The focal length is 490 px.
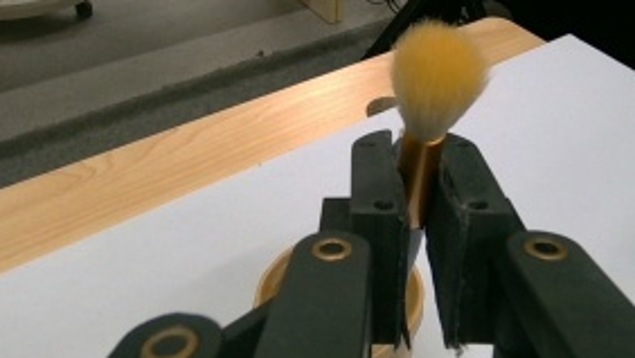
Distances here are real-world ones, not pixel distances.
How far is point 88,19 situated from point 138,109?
0.545 m

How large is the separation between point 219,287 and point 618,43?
110.8cm

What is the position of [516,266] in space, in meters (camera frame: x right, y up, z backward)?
(0.027, -0.012, -0.066)

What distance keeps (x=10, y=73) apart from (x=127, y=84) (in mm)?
340

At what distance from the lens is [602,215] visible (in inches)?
13.75

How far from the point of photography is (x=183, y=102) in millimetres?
1394

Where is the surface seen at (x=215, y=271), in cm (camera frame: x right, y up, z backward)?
(-6.3, -5.7, -31.6)

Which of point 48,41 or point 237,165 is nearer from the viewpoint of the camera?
point 237,165

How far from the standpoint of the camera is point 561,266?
6.4cm

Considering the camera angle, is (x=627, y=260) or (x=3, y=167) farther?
(x=3, y=167)

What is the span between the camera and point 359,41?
162.4 centimetres

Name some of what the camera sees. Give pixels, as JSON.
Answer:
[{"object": "brush", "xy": [433, 104]}]

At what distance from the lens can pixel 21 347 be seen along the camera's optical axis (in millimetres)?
284

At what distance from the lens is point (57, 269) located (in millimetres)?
317

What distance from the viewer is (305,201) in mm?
355

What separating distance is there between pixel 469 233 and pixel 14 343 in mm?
292

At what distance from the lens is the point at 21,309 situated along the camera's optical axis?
0.982 ft

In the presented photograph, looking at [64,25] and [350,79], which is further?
[64,25]
